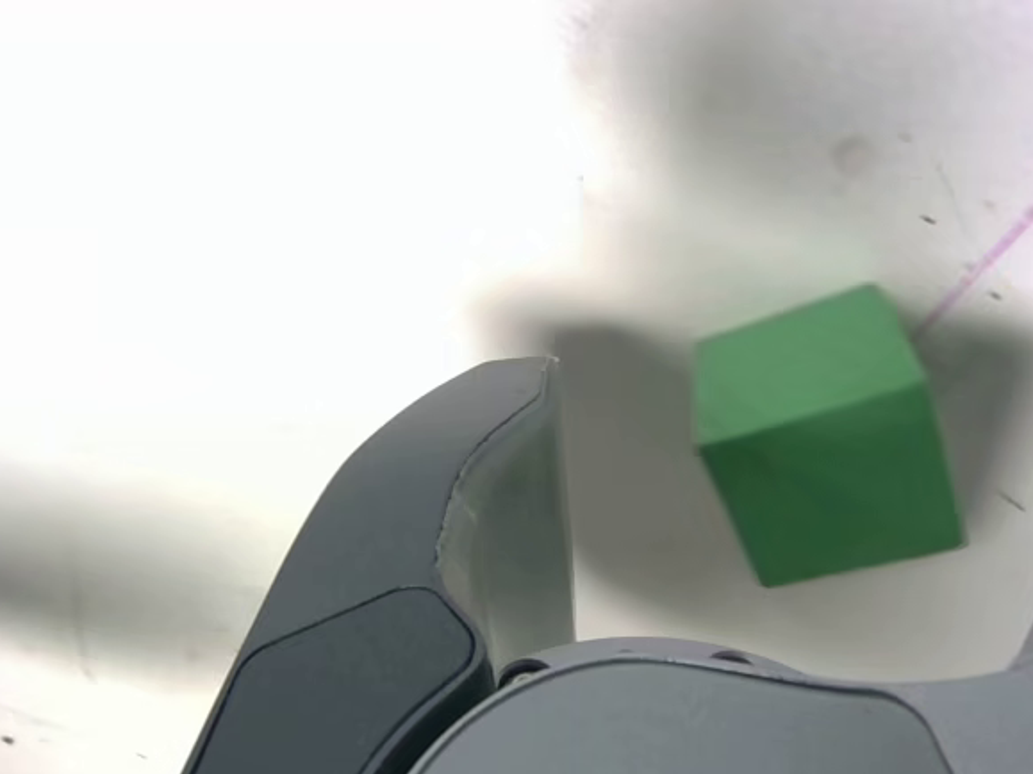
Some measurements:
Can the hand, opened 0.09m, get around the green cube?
yep
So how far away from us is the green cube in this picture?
0.120m
